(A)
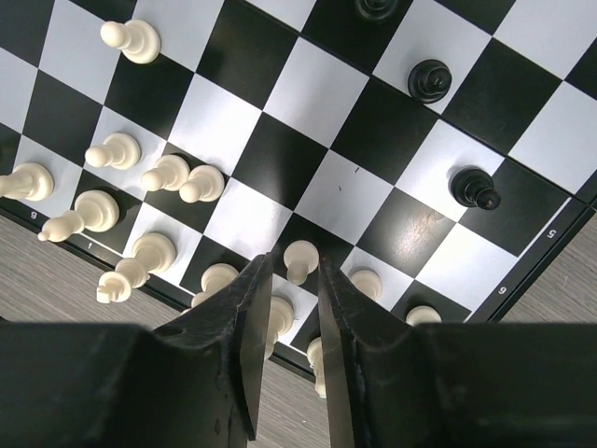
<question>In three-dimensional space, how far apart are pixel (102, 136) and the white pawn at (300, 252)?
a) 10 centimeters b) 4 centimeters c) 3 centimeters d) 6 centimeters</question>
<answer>a)</answer>
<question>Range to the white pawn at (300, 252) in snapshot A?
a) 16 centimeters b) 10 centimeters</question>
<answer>a)</answer>
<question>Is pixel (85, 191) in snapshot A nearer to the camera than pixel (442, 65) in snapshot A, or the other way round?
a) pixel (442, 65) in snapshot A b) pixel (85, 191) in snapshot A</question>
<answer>a)</answer>
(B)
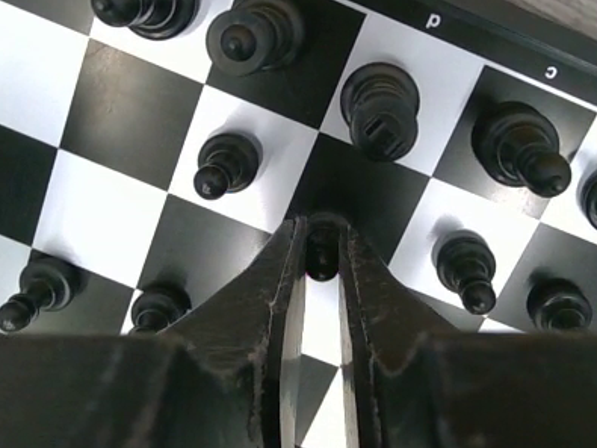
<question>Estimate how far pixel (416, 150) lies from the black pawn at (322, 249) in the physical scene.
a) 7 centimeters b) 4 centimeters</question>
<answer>b)</answer>
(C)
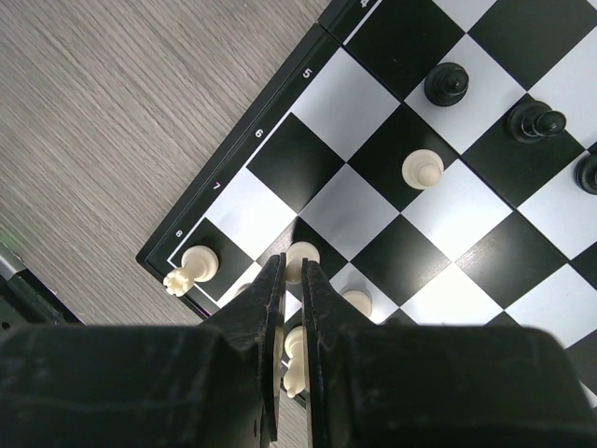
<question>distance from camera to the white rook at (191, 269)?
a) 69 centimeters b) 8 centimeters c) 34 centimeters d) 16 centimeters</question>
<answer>d)</answer>
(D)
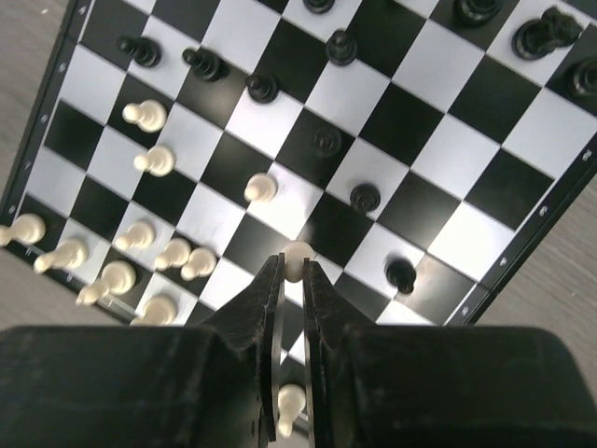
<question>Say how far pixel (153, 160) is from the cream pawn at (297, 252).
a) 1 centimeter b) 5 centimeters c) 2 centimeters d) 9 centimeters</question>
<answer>d)</answer>
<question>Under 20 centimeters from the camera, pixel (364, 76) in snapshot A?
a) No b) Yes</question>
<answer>b)</answer>
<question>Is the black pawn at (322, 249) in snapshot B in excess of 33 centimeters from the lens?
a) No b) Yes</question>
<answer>a)</answer>
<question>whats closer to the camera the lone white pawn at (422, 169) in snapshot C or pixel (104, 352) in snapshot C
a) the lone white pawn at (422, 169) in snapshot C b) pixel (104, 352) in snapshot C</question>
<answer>b)</answer>
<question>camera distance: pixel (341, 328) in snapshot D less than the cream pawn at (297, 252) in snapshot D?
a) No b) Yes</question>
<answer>b)</answer>
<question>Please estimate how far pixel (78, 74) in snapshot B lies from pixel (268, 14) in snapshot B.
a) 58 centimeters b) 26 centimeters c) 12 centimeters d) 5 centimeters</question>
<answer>d)</answer>
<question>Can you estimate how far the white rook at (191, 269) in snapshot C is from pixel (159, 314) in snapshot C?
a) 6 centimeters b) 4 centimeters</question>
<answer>a)</answer>
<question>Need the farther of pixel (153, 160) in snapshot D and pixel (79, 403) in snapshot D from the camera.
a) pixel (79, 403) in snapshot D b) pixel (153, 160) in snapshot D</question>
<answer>b)</answer>
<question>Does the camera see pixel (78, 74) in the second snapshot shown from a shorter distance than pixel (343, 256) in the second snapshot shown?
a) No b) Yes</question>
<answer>a)</answer>
